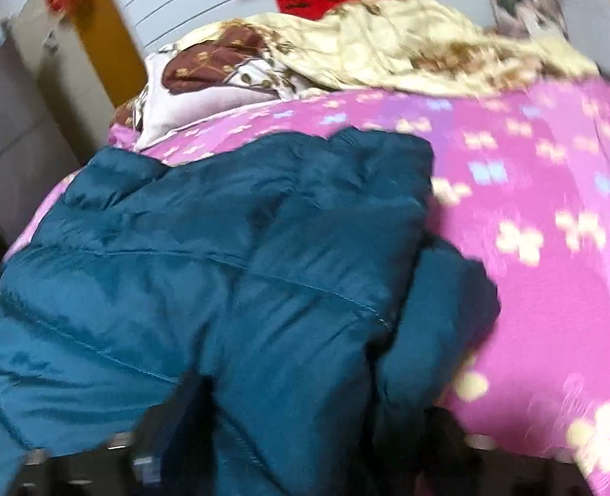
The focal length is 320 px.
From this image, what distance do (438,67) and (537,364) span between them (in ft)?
2.27

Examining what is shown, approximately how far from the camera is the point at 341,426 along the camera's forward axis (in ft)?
0.24

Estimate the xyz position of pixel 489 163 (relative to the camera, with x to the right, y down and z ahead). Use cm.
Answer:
(16.9, -8.3, 25.1)

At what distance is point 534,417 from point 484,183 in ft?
0.62

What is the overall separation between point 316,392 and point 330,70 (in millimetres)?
729

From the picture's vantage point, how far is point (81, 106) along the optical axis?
136.7 cm

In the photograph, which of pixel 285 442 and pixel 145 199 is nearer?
pixel 285 442

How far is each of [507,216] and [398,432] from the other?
0.597 feet

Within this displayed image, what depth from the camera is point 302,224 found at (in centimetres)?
13.0

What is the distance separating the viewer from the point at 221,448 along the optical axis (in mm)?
79

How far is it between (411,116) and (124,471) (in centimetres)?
44.0

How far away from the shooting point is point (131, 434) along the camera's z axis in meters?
0.06

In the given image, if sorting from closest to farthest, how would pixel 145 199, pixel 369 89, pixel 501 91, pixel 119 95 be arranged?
pixel 145 199
pixel 501 91
pixel 369 89
pixel 119 95

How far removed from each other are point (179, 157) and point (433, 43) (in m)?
0.62

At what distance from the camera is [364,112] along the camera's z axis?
429mm

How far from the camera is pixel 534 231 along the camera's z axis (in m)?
0.18

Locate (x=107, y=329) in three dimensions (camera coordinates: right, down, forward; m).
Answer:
(-0.086, 0.033, 0.116)

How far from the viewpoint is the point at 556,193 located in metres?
0.20

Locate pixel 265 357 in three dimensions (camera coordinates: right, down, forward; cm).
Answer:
(-1.2, 3.3, 9.1)

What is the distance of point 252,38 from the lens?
63.1 centimetres

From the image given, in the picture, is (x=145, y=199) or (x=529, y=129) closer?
(x=145, y=199)

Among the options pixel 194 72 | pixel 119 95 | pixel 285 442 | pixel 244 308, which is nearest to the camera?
pixel 285 442

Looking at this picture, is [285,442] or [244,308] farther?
[244,308]
